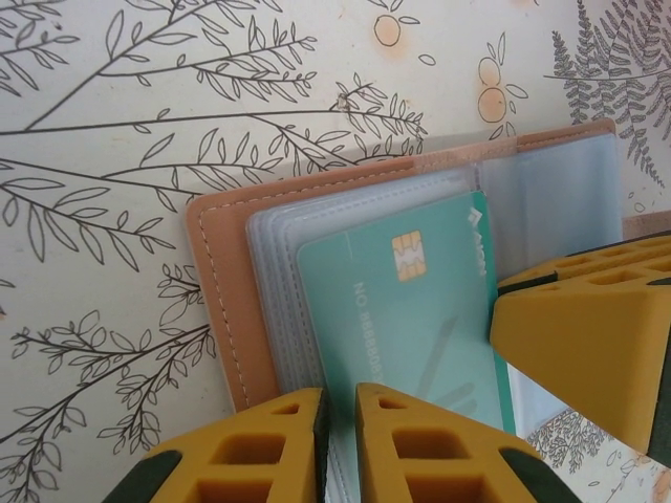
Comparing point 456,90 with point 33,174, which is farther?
point 456,90

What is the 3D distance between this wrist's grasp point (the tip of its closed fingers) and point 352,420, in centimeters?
0.8

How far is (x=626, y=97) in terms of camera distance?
0.166 metres

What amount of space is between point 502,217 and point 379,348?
0.060 meters

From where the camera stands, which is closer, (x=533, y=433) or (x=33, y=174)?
(x=33, y=174)

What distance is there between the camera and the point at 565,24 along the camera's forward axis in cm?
14.4

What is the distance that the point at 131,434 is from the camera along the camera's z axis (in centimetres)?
8.6

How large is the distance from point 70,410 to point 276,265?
4.9 centimetres

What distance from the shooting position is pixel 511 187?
12.9 centimetres

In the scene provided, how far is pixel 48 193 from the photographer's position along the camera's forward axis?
0.247 feet

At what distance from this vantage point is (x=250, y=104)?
0.092 metres

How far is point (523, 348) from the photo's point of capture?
105 millimetres

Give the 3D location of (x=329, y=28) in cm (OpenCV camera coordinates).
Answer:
(0.0, -5.4, 10.0)

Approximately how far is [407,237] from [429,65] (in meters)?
0.052

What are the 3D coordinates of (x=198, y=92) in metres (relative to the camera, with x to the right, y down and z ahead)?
(-0.028, -0.034, 0.087)

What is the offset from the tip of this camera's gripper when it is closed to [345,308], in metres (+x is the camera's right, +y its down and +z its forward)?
(0.001, -0.022, 0.001)

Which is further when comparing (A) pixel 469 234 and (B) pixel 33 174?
(A) pixel 469 234

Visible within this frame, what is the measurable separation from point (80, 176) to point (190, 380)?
48 millimetres

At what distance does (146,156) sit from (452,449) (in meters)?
0.079

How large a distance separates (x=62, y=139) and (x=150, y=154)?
15mm

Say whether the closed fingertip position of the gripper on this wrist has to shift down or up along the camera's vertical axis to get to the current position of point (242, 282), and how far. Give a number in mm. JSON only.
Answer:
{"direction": "up", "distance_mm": 28}

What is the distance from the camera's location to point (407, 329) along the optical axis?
10.2 centimetres

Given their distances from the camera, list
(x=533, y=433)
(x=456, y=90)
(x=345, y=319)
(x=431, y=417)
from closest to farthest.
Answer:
1. (x=431, y=417)
2. (x=345, y=319)
3. (x=456, y=90)
4. (x=533, y=433)

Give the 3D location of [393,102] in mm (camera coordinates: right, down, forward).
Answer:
(17, -40, 111)

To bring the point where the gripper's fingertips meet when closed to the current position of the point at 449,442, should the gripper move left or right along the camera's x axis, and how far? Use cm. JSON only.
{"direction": "right", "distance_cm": 1.8}

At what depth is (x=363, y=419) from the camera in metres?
0.075

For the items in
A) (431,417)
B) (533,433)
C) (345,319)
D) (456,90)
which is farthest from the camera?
(533,433)
